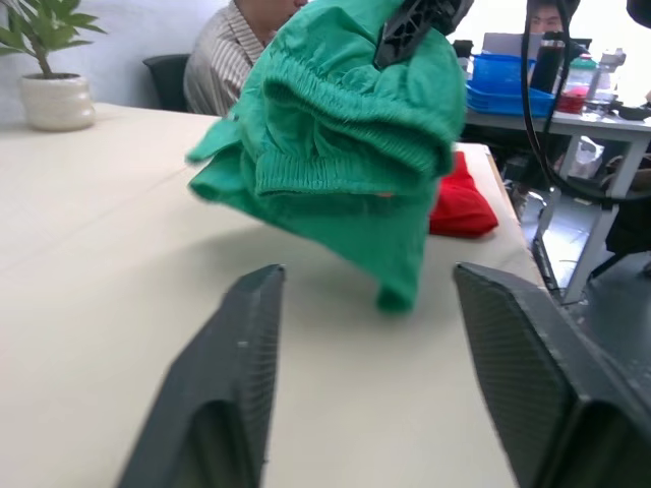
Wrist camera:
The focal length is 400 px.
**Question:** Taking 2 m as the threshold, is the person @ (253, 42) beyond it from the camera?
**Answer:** No.

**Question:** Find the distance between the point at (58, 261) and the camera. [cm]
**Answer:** 30.5

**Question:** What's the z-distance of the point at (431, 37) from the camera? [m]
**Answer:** 0.225

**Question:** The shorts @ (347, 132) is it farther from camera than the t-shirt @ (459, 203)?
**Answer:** No.

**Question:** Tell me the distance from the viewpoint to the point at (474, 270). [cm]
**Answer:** 8.7

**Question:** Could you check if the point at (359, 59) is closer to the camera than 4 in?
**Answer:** No.

